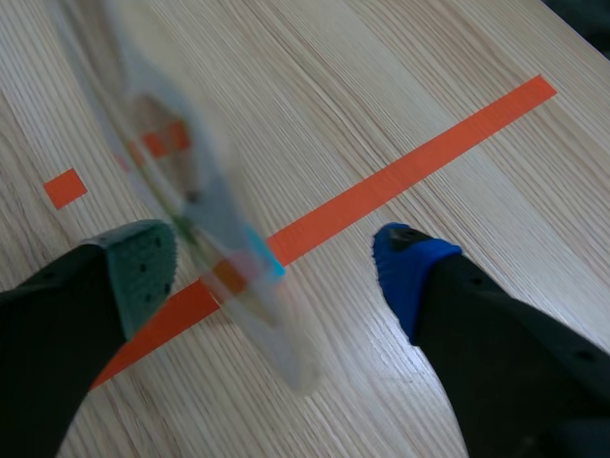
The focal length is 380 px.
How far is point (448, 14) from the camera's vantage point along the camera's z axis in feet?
0.998

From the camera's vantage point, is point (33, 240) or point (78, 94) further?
point (78, 94)

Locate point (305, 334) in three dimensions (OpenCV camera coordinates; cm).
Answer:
(0.0, 5.9, 21.0)

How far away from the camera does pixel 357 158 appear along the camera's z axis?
9.89 inches

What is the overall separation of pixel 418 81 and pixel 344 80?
56 millimetres

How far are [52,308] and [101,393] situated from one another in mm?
138

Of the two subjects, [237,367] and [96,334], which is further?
[237,367]

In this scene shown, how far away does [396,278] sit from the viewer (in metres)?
0.116

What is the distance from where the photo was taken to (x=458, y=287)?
3.58 inches

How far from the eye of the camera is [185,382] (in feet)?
0.648

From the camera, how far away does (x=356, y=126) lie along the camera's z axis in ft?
0.854

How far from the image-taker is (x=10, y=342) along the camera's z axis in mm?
73

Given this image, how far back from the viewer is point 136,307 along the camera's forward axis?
113 mm

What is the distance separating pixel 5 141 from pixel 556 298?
0.359 metres

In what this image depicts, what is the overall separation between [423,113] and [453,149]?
3.4 centimetres

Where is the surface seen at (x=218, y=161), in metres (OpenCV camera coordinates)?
(-0.056, -0.043, 0.245)

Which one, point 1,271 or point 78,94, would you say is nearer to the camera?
point 1,271

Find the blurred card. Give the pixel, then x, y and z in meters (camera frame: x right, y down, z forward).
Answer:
[203,204], at (-0.062, -0.015, 0.233)
